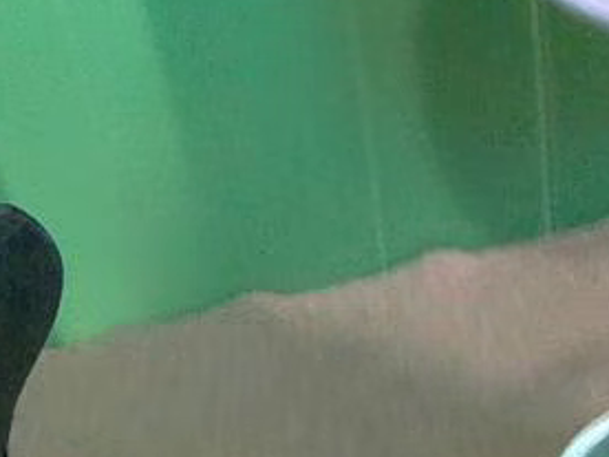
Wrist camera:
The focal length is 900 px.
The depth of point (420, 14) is 38.1 centimeters.
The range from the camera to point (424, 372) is 37.0 centimeters.
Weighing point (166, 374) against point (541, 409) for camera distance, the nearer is point (541, 409).
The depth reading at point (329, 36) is 38.0 centimeters.
